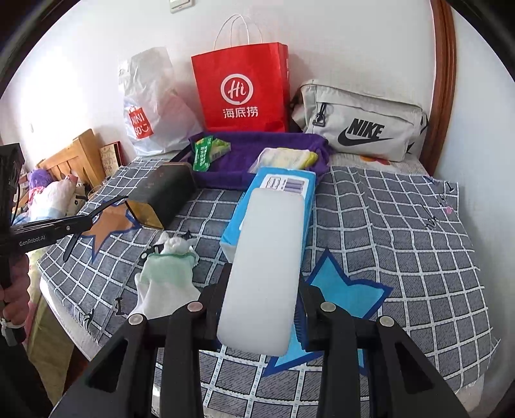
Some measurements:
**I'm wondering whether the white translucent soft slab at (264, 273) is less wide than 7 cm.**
Yes.

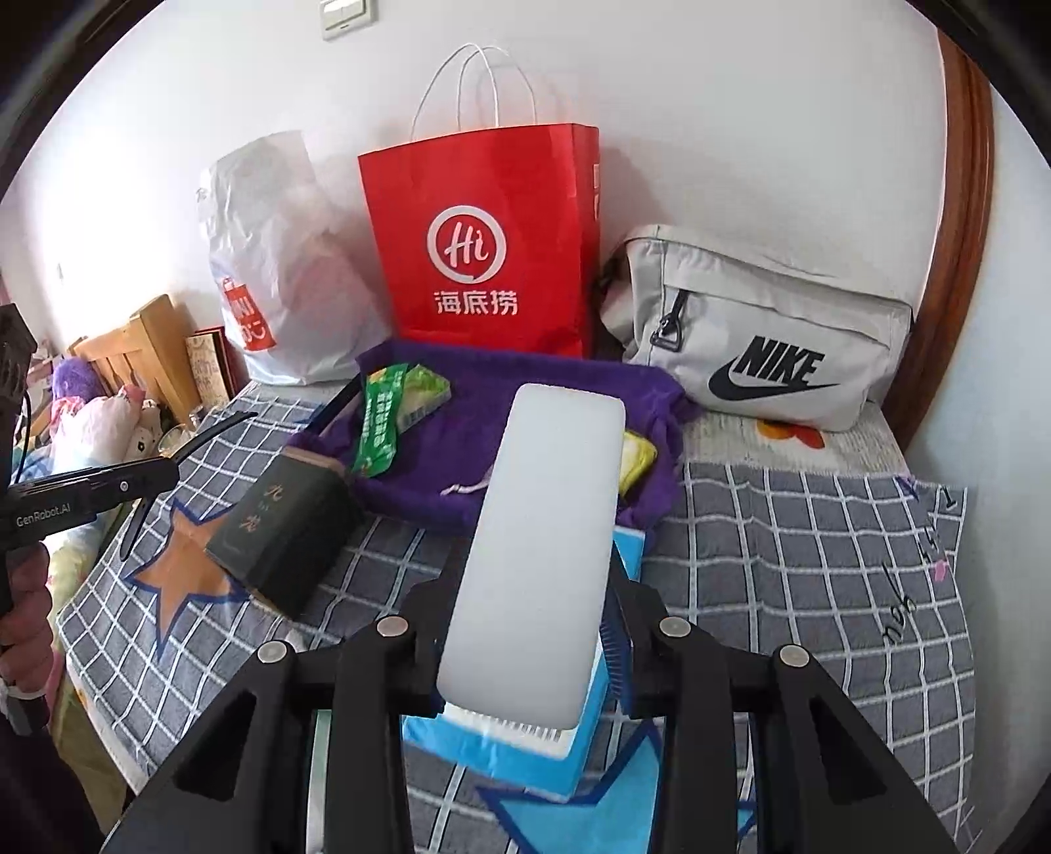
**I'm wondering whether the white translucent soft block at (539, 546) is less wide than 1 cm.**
No.

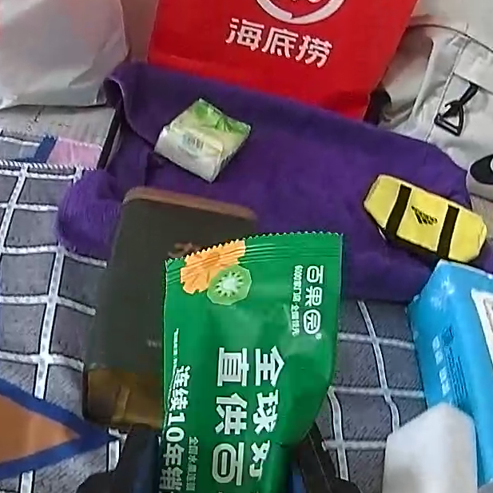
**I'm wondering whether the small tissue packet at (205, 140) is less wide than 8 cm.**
Yes.

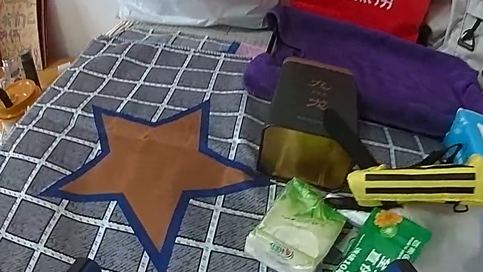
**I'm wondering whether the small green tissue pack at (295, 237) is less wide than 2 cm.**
No.

